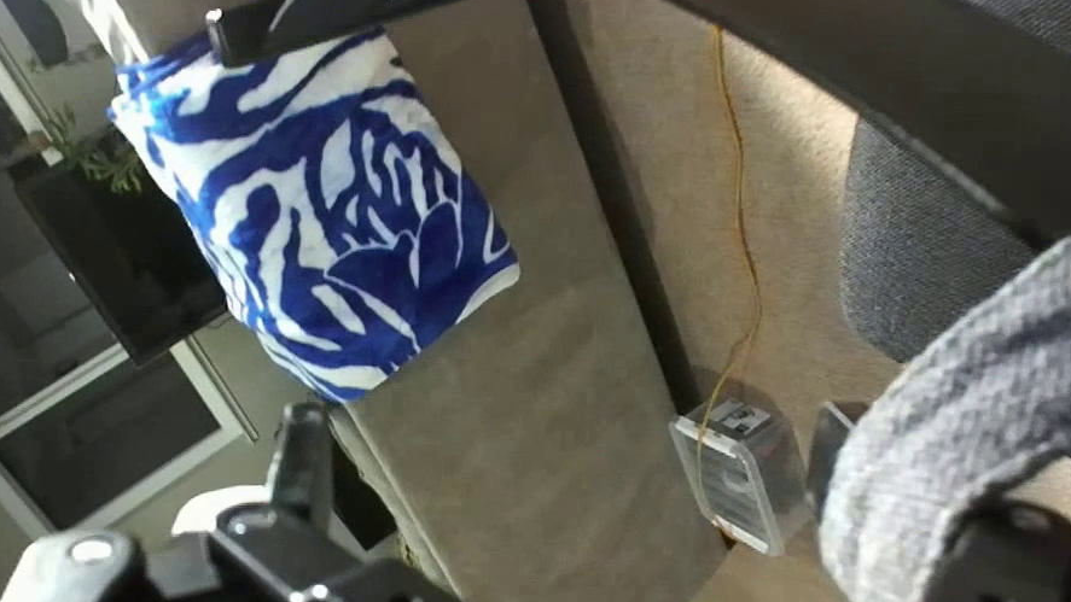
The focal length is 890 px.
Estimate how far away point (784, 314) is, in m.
1.681
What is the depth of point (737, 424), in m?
1.913
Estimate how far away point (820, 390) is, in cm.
172.1
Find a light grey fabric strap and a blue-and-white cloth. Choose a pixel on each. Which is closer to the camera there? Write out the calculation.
Light grey fabric strap: at (1045, 367), depth ≈ 12.1 cm
Blue-and-white cloth: at (292, 146), depth ≈ 131.7 cm
Depths: 12.1 < 131.7
Closer to the camera: light grey fabric strap
